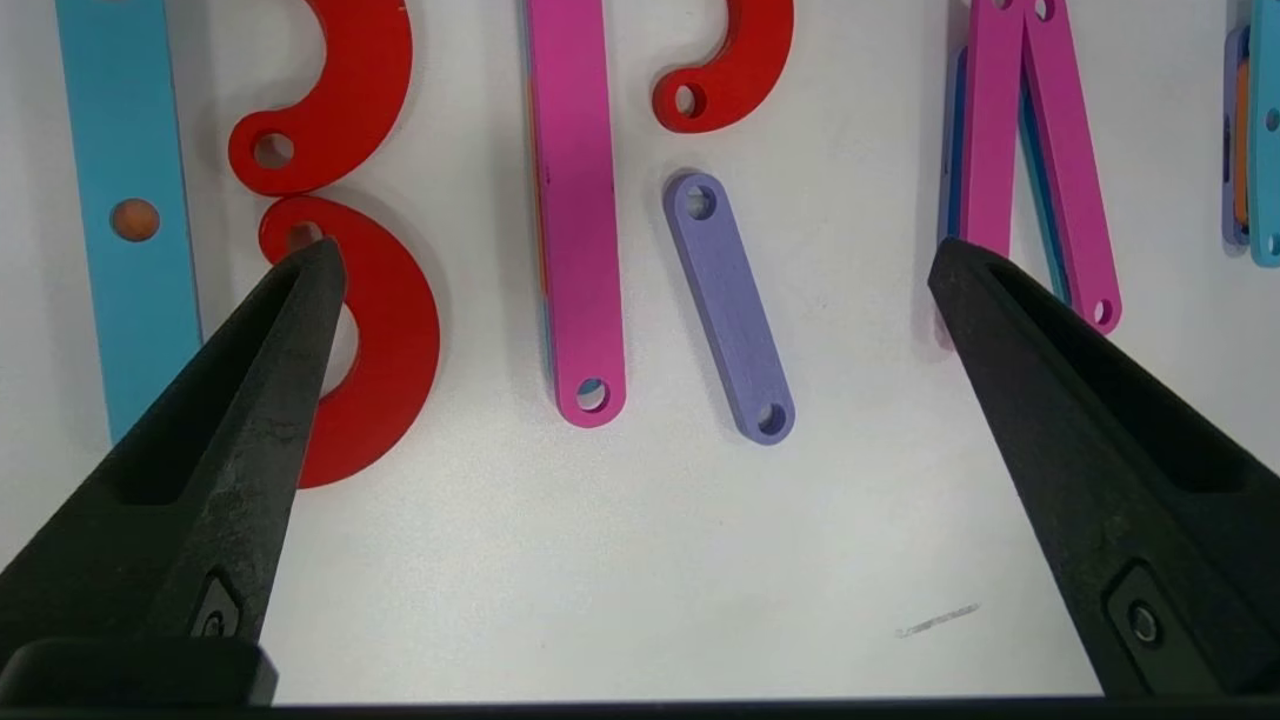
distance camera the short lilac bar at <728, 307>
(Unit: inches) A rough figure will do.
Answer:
9
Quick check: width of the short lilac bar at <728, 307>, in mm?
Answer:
19
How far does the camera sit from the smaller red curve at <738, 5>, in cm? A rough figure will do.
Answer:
22
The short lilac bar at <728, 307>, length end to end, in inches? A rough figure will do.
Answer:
3
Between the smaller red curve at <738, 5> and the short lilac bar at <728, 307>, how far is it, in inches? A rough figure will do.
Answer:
3
